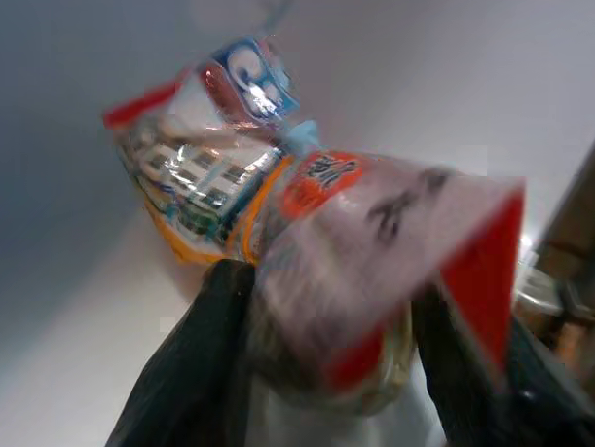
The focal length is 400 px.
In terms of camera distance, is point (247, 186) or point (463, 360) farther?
point (247, 186)

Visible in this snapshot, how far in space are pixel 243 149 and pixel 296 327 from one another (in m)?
0.06

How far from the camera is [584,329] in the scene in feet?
0.70

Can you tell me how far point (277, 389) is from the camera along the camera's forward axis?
74mm

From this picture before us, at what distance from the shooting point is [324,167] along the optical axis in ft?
0.29

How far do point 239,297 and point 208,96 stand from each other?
0.200ft

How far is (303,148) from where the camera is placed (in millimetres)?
108

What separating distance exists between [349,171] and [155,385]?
53 millimetres

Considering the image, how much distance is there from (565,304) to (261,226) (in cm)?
20.1

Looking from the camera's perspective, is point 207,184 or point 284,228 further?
point 207,184

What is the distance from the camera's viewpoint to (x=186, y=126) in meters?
0.11

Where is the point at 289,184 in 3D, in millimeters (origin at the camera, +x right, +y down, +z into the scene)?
(-2, -9, 93)

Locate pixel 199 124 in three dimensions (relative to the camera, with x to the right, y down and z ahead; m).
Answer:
(-0.027, -0.027, 0.108)

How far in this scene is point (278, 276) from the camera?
0.07 m

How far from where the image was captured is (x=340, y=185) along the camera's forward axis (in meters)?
0.08

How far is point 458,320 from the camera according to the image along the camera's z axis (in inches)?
2.65

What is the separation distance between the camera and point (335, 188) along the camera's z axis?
7.8 cm

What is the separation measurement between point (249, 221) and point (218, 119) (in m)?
0.03

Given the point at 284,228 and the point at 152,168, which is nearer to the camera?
the point at 284,228

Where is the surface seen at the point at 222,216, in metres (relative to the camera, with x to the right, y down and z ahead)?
(-0.020, -0.002, 0.106)
